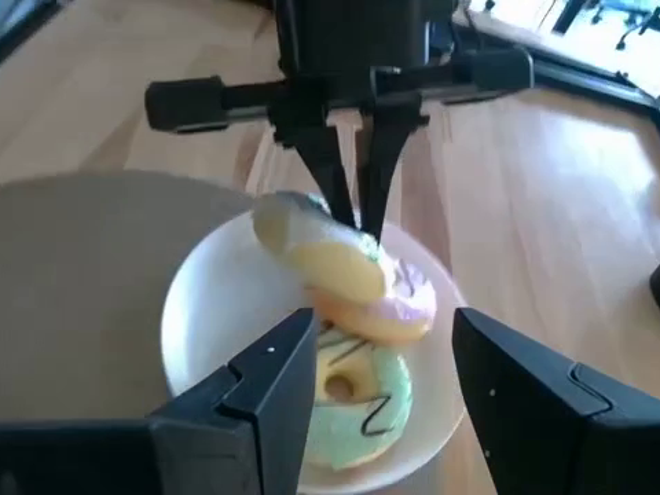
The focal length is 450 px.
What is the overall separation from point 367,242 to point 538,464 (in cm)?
15.6

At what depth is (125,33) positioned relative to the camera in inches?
17.89

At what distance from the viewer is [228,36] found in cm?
49.2

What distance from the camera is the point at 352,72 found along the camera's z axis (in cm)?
19.3

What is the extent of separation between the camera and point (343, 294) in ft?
0.722

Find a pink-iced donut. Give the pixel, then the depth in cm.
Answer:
(398,315), 23.8 cm

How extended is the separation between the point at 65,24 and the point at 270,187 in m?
0.281

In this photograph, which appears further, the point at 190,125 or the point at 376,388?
the point at 376,388

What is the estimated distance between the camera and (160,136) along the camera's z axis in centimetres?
37.6

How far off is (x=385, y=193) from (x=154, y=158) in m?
0.217

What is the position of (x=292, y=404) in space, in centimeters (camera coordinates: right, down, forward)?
(-0.7, 2.8, 7.8)

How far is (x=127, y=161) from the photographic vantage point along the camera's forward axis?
0.353 m

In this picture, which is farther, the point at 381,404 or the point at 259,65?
the point at 259,65

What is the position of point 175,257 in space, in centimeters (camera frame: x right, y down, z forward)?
(-10.5, 0.7, 30.8)

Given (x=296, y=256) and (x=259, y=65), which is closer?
(x=296, y=256)

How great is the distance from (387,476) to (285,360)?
187mm

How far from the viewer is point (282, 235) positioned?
0.204 metres

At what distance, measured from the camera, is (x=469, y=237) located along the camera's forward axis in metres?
0.380
